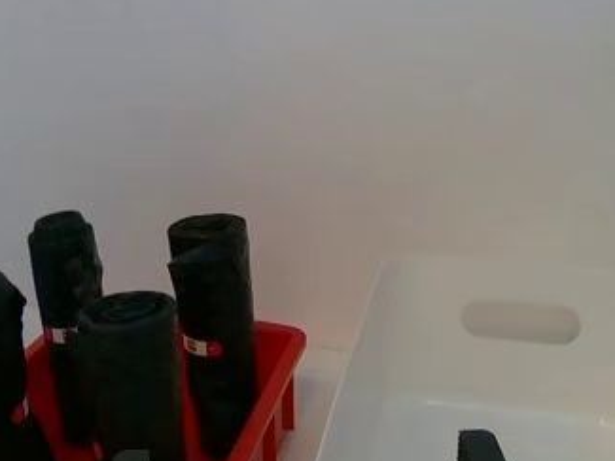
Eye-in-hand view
- From where the camera stands, is pixel (337,456) or pixel (237,324) closer? Answer in a sentence.
- Pixel (337,456) is closer.
- How far is pixel (139,167) from where the picture was taken? Answer in a sentence.
- That's 60.7 centimetres.
- Measure the straight-line distance from pixel (337,456) to pixel (139,167). Tell me briefly.
- 32.8 centimetres or so.
